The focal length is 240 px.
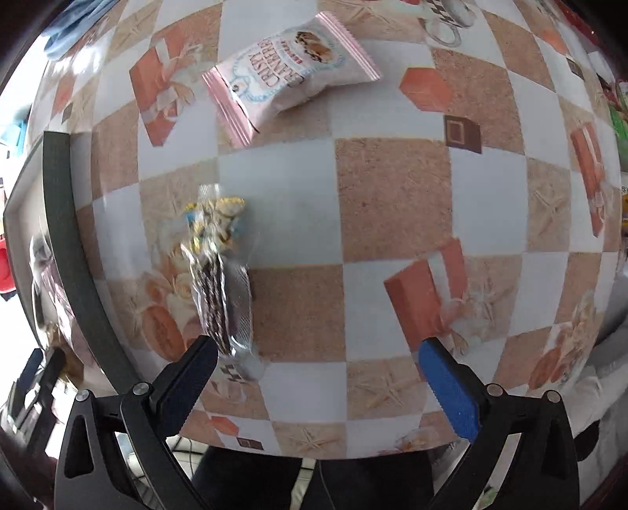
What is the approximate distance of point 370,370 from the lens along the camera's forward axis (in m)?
0.154

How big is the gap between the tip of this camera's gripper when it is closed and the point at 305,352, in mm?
30

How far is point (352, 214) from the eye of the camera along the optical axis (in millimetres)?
125

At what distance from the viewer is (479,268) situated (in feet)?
0.418

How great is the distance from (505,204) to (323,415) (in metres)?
0.203

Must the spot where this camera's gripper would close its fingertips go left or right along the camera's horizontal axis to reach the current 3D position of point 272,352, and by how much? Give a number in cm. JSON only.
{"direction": "left", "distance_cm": 2.9}

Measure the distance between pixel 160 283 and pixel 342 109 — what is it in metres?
0.160

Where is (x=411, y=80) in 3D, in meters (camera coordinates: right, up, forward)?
(0.055, 0.105, 0.098)

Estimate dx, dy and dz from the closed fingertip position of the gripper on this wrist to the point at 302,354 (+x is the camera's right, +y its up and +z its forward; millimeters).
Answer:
(-9, -21, 23)

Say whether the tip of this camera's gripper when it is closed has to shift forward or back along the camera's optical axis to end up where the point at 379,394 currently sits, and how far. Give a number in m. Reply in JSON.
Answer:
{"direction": "forward", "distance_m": 0.031}

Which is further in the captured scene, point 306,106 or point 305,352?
point 305,352

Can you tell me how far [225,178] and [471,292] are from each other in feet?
0.541

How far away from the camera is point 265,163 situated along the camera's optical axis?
11.9 centimetres

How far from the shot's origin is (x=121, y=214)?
132 millimetres

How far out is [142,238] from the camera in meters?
0.137

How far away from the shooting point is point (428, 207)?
0.120m

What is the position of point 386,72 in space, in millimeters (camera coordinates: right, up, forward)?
(40, 108, 97)

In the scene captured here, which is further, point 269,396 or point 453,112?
point 269,396

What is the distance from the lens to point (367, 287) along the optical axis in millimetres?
136

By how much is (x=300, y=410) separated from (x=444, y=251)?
0.515ft

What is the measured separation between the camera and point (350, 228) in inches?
5.02

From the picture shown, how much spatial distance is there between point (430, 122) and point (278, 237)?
0.357ft

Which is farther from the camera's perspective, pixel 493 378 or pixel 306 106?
pixel 493 378

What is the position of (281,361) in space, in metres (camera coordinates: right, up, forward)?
(-0.022, -0.064, 0.154)

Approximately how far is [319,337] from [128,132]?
200 mm
